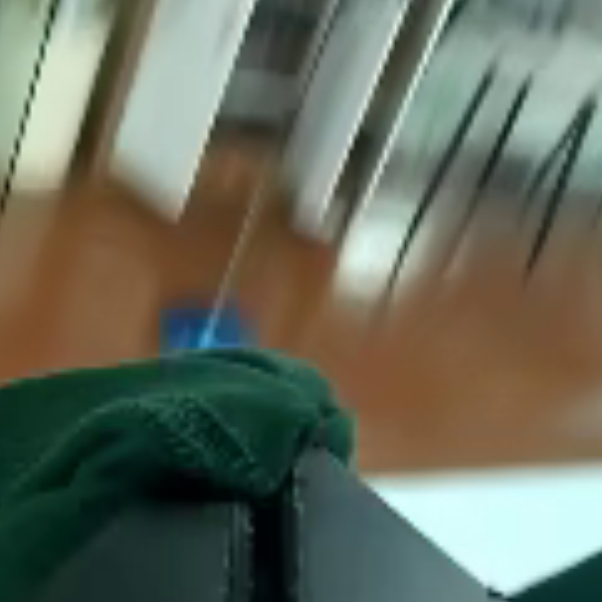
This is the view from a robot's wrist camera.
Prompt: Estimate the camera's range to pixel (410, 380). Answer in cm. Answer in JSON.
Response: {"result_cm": 317.8}

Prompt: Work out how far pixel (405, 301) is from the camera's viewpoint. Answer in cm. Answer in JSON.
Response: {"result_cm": 351.1}

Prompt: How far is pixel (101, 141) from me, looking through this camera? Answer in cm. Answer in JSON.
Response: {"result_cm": 322.9}

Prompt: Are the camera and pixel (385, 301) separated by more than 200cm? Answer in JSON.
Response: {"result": true}

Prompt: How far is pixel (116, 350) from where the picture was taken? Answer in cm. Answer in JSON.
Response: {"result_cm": 277.9}

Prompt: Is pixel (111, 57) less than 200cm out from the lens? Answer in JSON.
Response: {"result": false}

